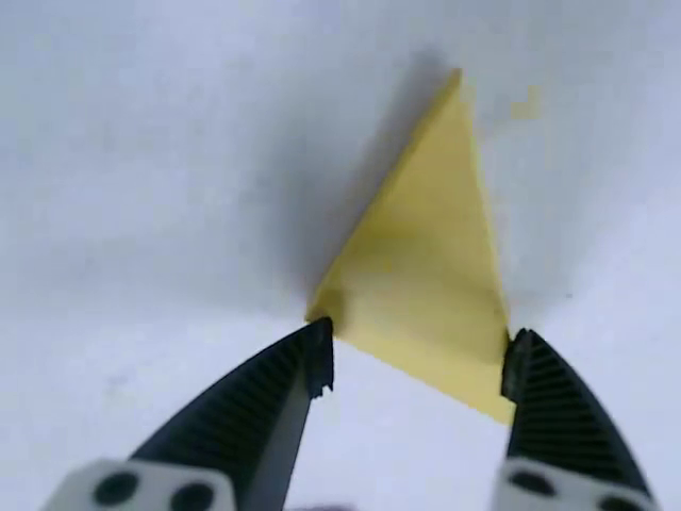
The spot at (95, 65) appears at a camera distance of 10.3 cm.
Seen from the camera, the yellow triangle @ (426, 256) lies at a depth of 11.9 cm.
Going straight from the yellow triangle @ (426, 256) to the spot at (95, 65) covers 8.5 cm.
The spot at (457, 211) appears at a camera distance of 11.4 cm.
